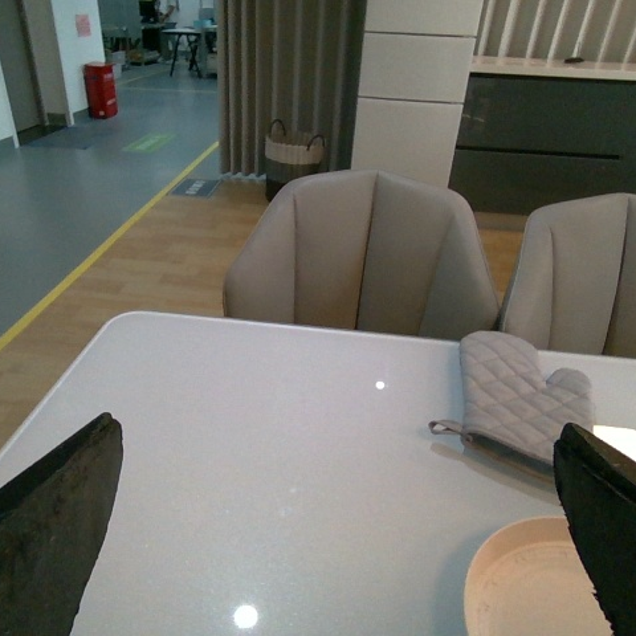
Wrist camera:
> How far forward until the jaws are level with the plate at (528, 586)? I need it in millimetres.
About 186 mm.
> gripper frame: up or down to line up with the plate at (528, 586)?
It's down in the gripper's frame.
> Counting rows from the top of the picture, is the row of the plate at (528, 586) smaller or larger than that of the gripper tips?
The row number is larger for the plate at (528, 586).
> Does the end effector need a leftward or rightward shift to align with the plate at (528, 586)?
I'm going with right.
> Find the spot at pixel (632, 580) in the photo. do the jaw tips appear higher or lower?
The jaw tips are higher in the photo.
